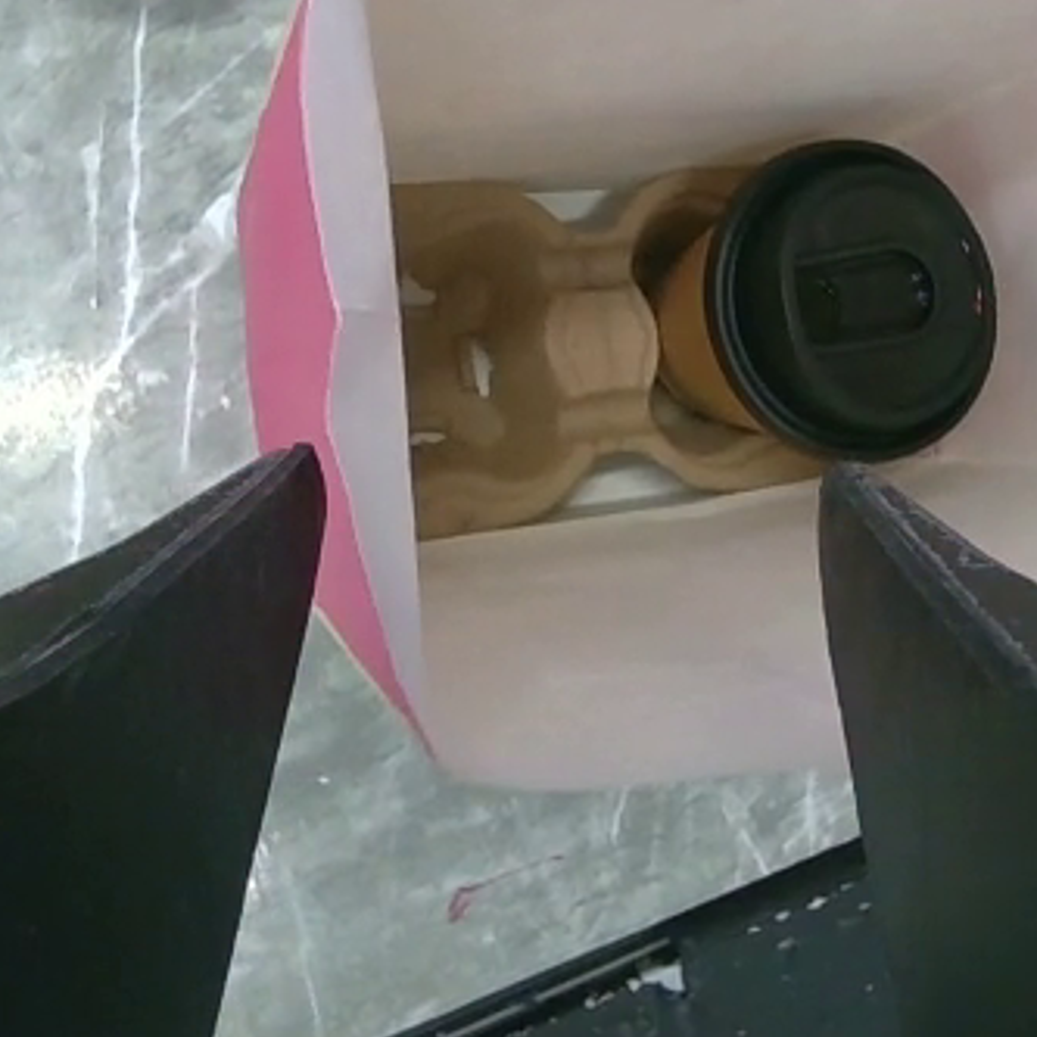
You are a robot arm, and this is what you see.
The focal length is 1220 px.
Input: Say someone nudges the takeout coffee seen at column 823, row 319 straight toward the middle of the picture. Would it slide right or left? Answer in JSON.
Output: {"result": "left"}
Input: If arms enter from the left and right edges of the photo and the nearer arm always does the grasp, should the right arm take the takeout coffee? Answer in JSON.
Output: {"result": "yes"}
